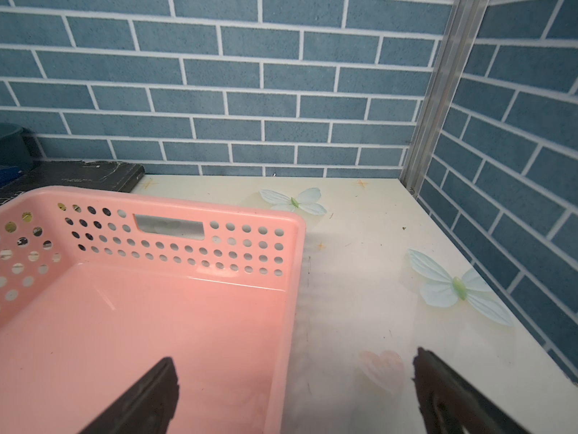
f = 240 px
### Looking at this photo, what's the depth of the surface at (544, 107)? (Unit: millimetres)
277 millimetres

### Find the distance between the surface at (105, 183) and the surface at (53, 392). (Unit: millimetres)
276 millimetres

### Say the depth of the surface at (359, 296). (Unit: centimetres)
25.7 centimetres

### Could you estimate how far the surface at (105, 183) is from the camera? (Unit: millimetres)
367 millimetres

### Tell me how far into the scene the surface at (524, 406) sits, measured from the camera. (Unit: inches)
7.2 inches

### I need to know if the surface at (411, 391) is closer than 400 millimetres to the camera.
yep

